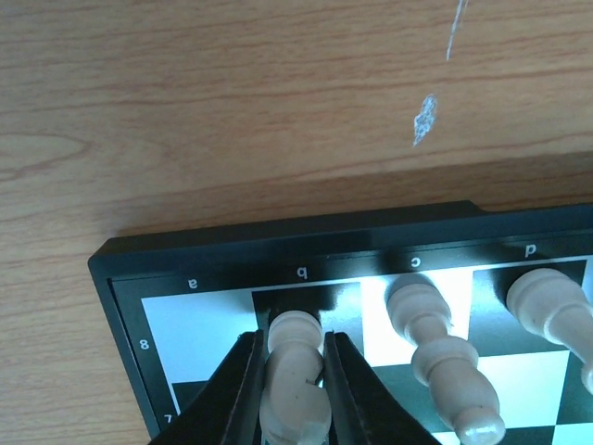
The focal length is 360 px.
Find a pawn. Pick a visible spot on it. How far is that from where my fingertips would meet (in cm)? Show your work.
Where the fingertips would meet: pixel (295, 355), depth ≈ 9.5 cm
Pawn: pixel (443, 359), depth ≈ 7.9 cm
Ahead = object depth − fingertip depth = 7.9 − 9.5 = -1.6 cm
Right of the fingertips ≈ 3.2 cm
Down from the fingertips ≈ -0.5 cm
Total distance = √(ahead² + right² + down²) = √((-1.6)² + 3.2² + (-0.5)²) = 3.6 cm
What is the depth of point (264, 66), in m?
0.099
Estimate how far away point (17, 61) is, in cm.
9.9
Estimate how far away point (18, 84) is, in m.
0.101
